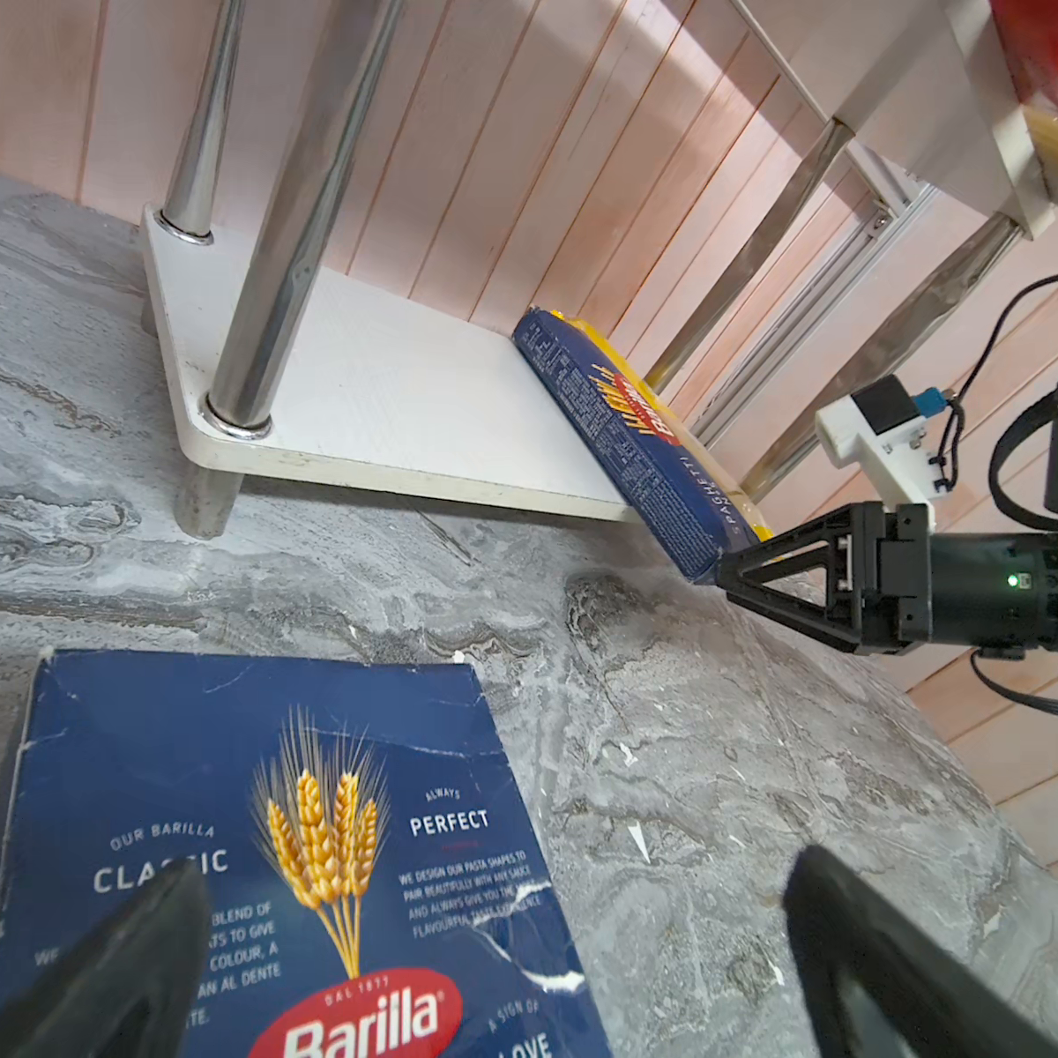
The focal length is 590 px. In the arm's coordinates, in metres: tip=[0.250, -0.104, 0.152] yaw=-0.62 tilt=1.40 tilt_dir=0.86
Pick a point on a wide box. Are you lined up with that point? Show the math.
Wide box: at (262, 825)
Going straight down, the gripper lands at: (335, 1028)
Offset right in the image ≈ -0.027 m
Offset up in the image ≈ 0.038 m
Image right, in the arm's axes = (cos(yaw), sin(yaw)) = (cos(-0.62), sin(-0.62)) = (0.814, -0.581)
Image up, in the arm's axes = (-sin(yaw), cos(yaw)) = (0.581, 0.814)
Move = offset right × image right + offset up × image up = -0.027 × (0.814, -0.581) + 0.038 × (0.581, 0.814) = (0.000, 0.047) m
New position = tip + move = (0.250, -0.104) + (0.000, 0.047) = (0.250, -0.057) m
Distance to move = √(0.000² + 0.047²) = 0.047 m
Lined up (within 0.02 m)? 0.047 ≥ 0.02, so no
